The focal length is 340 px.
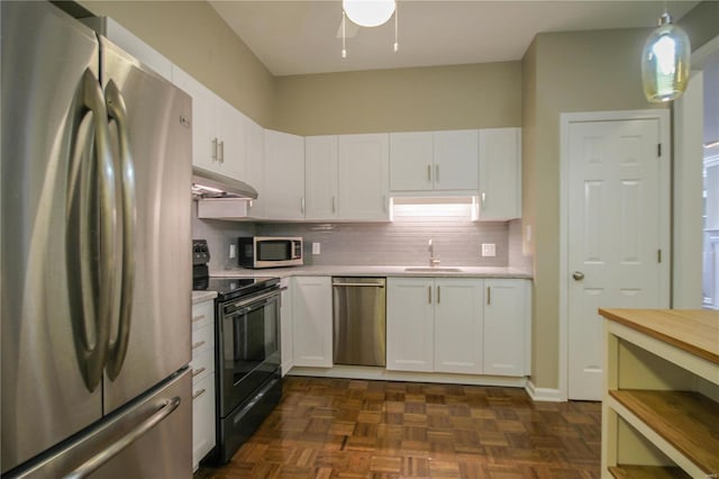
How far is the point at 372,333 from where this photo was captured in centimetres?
290

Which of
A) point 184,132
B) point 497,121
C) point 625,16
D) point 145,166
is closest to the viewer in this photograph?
point 145,166

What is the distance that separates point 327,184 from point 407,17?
146cm

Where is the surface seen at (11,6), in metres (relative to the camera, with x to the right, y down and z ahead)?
(-0.69, -0.46, 0.68)

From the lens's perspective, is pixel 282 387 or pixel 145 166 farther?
pixel 282 387

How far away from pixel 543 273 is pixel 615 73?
1.58 m

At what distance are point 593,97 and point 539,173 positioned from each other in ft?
2.25

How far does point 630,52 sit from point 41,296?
358 cm

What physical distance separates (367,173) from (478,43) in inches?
54.2

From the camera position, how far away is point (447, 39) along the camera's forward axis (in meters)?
2.76

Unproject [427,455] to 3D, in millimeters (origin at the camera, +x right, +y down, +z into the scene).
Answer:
(379, 1205, 1918)

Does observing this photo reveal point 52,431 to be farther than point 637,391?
No

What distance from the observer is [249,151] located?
278 cm

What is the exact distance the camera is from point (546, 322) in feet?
8.60

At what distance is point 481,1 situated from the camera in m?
2.30

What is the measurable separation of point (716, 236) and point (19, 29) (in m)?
6.67

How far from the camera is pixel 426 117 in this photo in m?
3.23

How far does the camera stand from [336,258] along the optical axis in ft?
11.5

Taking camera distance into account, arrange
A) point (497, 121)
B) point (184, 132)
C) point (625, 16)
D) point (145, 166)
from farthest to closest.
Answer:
point (497, 121) > point (625, 16) > point (184, 132) > point (145, 166)

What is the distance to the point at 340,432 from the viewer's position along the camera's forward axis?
216 cm

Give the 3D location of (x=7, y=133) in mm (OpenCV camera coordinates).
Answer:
(-689, -208, 674)

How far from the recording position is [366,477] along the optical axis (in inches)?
69.0

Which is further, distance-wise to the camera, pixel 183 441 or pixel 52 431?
pixel 183 441
